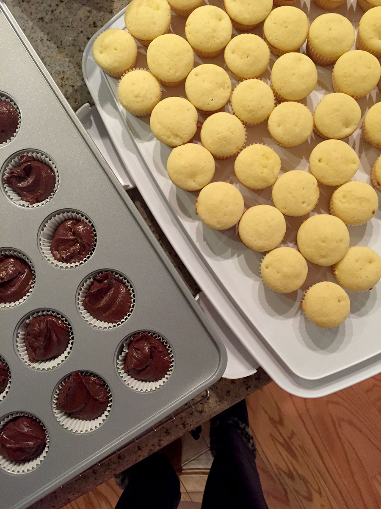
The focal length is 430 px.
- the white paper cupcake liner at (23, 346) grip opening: 5 centimetres
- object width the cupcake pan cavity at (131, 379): 5 centimetres
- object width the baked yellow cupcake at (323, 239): 4 centimetres
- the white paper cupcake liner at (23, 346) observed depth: 35 centimetres
